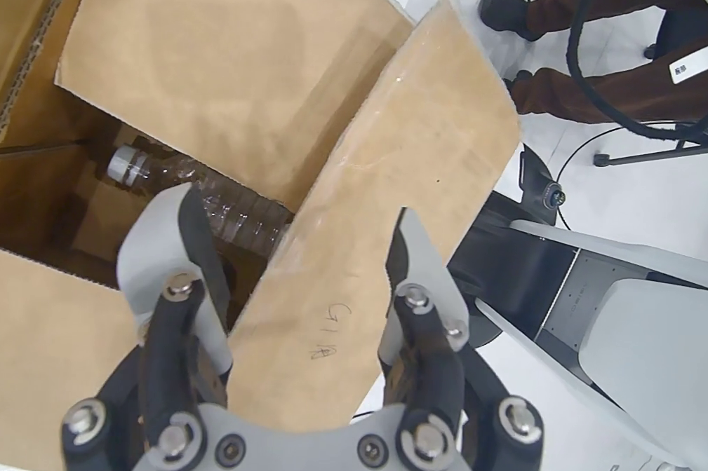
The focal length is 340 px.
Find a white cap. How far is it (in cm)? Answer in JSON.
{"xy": [126, 161], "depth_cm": 25.1}
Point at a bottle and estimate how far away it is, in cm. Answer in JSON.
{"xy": [248, 220], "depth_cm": 29.7}
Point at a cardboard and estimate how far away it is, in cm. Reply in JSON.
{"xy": [223, 30], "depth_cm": 15.2}
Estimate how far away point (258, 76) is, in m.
0.16
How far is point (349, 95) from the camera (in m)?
0.18
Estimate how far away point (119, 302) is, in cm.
15.8
